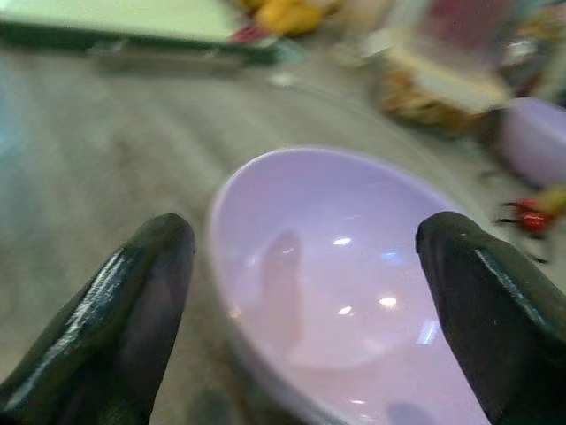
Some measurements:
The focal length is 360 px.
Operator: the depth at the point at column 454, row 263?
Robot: Approximately 8.2 cm.
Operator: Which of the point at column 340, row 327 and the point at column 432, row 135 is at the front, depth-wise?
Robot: I'd say the point at column 340, row 327.
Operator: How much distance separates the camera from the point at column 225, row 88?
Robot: It's 33.6 cm away.
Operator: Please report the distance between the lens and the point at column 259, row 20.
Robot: Around 45.0 cm.
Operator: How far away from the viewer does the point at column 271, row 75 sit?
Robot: Looks like 38.4 cm.
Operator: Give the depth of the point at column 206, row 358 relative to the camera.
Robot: Somewhere near 15.4 cm.
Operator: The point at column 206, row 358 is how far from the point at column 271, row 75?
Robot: Approximately 30.9 cm.
